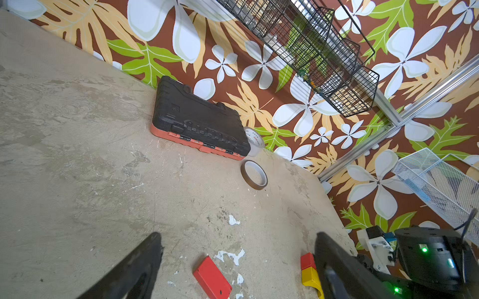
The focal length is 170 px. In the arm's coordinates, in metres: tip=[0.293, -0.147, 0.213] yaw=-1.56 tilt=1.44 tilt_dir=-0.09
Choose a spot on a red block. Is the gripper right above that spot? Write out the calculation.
Red block: at (212, 278)
Going straight down, the gripper lands: below the picture
Offset right in the picture ≈ 0.088 m
Offset up in the picture ≈ 0.052 m
Picture right, in the arm's axes = (cos(yaw), sin(yaw)) = (cos(-1.56), sin(-1.56)) = (0.011, -1.000)
Picture up, in the arm's axes = (-sin(yaw), cos(yaw)) = (1.000, 0.011)
Move = offset right × picture right + offset up × picture up = 0.088 × (0.011, -1.000) + 0.052 × (1.000, 0.011) = (0.053, -0.087) m
Target = tip + move = (0.293, -0.147) + (0.053, -0.087) = (0.346, -0.234) m
Length of the move = √(0.053² + (-0.087)²) = 0.102 m
Lined up (within 0.02 m)? 0.102 ≥ 0.02, so no
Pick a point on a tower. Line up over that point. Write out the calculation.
Tower: at (307, 261)
Going straight down, the gripper lands: below the picture
Offset right in the picture ≈ 0.327 m
Offset up in the picture ≈ 0.122 m
Picture right, in the arm's axes = (cos(yaw), sin(yaw)) = (cos(-1.56), sin(-1.56)) = (0.011, -1.000)
Picture up, in the arm's axes = (-sin(yaw), cos(yaw)) = (1.000, 0.011)
Move = offset right × picture right + offset up × picture up = 0.327 × (0.011, -1.000) + 0.122 × (1.000, 0.011) = (0.126, -0.326) m
Target = tip + move = (0.293, -0.147) + (0.126, -0.326) = (0.419, -0.473) m
Length of the move = √(0.126² + (-0.326)²) = 0.350 m
Lined up to begin with (within 0.02 m)? 0.350 ≥ 0.02, so no
